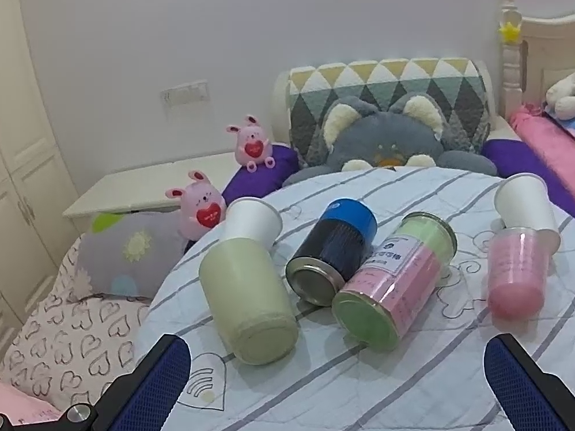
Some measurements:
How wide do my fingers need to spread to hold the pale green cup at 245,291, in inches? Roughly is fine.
roughly 3 in
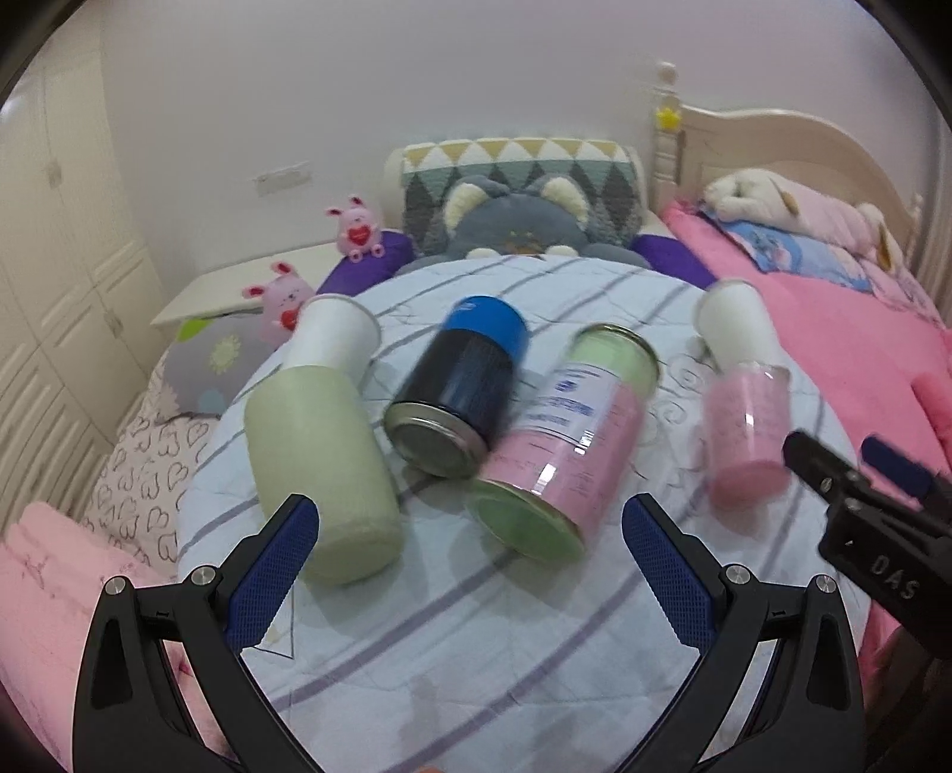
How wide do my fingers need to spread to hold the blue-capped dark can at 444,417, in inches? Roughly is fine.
roughly 2 in
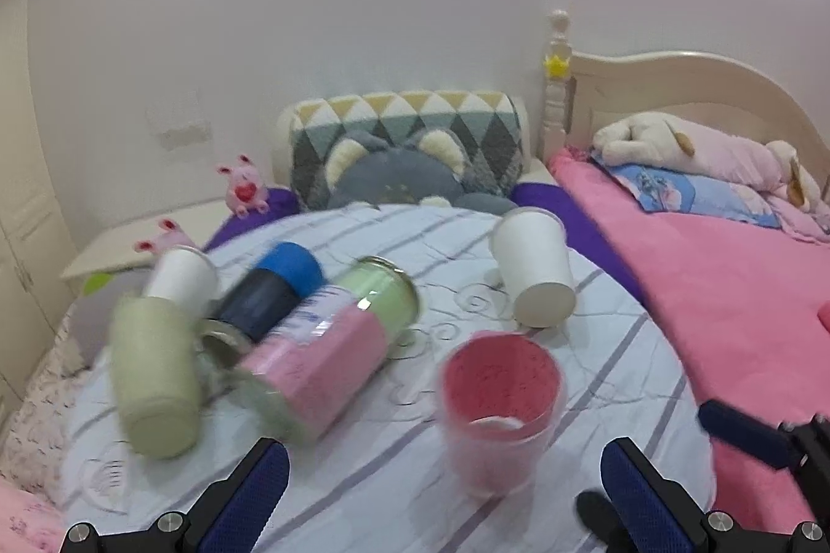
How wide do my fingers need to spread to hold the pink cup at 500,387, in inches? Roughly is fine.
roughly 2 in
